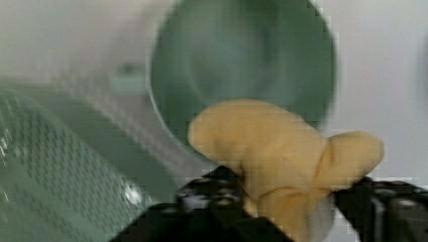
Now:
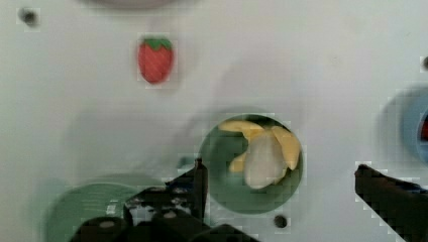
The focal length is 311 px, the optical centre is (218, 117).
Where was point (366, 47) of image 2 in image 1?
out of view
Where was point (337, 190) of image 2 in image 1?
out of view
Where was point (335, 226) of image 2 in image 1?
out of view
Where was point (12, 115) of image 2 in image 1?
out of view
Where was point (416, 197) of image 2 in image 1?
on the gripper
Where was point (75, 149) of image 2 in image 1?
out of view
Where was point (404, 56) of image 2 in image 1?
out of view
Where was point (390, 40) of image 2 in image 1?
out of view
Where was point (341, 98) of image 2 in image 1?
out of view
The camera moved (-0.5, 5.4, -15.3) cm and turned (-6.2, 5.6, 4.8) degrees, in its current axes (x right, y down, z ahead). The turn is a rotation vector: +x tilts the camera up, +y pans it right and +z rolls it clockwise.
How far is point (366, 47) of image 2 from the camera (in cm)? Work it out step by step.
In image 1: out of view, so can't triangulate
Estimated depth ≈ 39.9 cm
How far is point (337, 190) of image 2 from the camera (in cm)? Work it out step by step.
In image 1: out of view, so can't triangulate
Estimated depth ≈ 38.4 cm
